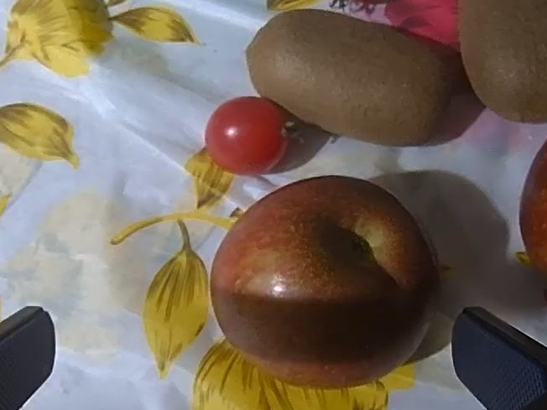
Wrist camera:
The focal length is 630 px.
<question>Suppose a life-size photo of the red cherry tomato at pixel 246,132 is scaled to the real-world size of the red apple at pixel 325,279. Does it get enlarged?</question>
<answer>yes</answer>
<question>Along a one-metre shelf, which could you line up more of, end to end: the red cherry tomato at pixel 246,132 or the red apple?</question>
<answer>the red cherry tomato</answer>
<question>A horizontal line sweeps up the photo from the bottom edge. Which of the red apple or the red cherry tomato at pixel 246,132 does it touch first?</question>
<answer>the red apple</answer>
